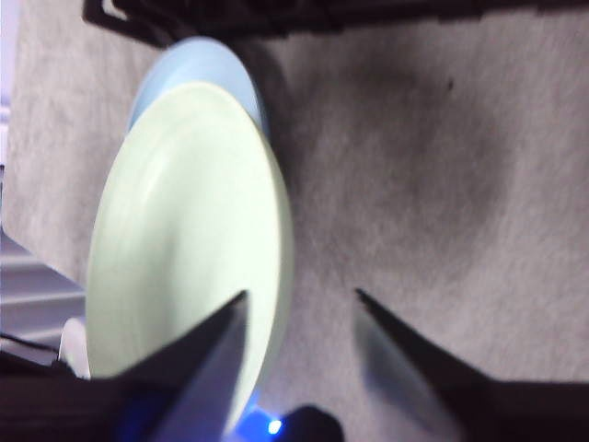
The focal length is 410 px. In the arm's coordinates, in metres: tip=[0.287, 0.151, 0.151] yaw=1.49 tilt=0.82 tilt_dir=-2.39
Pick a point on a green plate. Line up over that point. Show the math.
Green plate: at (193, 227)
Spot straight below the gripper: (451, 293)
Offset right in the image ≈ -0.140 m
Offset up in the image ≈ 0.039 m
Image right, in the arm's axes = (cos(yaw), sin(yaw)) = (cos(1.49), sin(1.49)) = (0.081, 0.997)
Image up, in the arm's axes = (-sin(yaw), cos(yaw)) = (-0.997, 0.081)
Move = offset right × image right + offset up × image up = -0.140 × (0.081, 0.997) + 0.039 × (-0.997, 0.081) = (-0.050, -0.136) m
Goal = tip + move = (0.287, 0.151) + (-0.050, -0.136) = (0.237, 0.015) m
Length of the move = √((-0.050)² + (-0.136)²) = 0.145 m
Lined up before moving (within 0.02 m)? 0.145 ≥ 0.02, so no
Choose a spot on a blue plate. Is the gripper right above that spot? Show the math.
Blue plate: at (201, 59)
Spot straight below the gripper: (451, 293)
Offset right in the image ≈ -0.200 m
Offset up in the image ≈ 0.199 m
Image right, in the arm's axes = (cos(yaw), sin(yaw)) = (cos(1.49), sin(1.49)) = (0.081, 0.997)
Image up, in the arm's axes = (-sin(yaw), cos(yaw)) = (-0.997, 0.081)
Move = offset right × image right + offset up × image up = -0.200 × (0.081, 0.997) + 0.199 × (-0.997, 0.081) = (-0.215, -0.183) m
Goal = tip + move = (0.287, 0.151) + (-0.215, -0.183) = (0.072, -0.032) m
Length of the move = √((-0.215)² + (-0.183)²) = 0.282 m
Lined up (within 0.02 m)? 0.282 ≥ 0.02, so no
